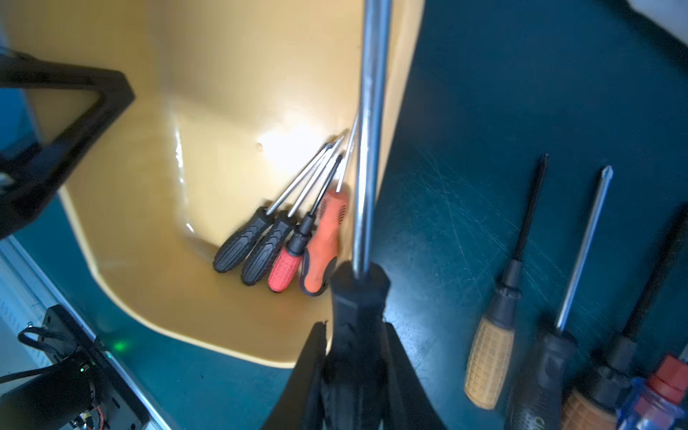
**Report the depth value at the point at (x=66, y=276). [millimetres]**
Estimated at 319 mm.

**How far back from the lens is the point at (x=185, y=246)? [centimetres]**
The camera is 20.1 cm from the point at (x=185, y=246).

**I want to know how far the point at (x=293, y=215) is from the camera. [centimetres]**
Roughly 18.3 cm.

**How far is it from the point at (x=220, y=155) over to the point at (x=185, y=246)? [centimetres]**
Looks like 8.0 cm.

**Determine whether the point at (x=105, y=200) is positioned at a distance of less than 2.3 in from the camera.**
no

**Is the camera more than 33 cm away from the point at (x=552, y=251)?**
no

